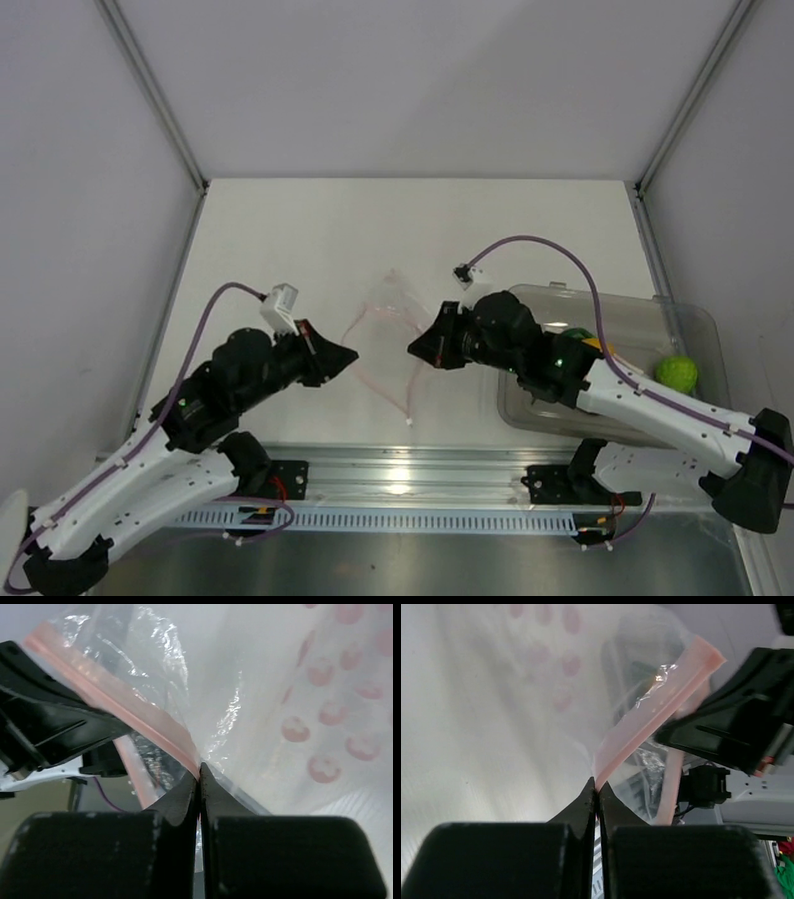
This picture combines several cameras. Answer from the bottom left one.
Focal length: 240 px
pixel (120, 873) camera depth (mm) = 35
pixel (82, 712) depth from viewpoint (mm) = 198
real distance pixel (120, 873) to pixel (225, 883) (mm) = 16
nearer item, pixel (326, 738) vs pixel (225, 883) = pixel (225, 883)
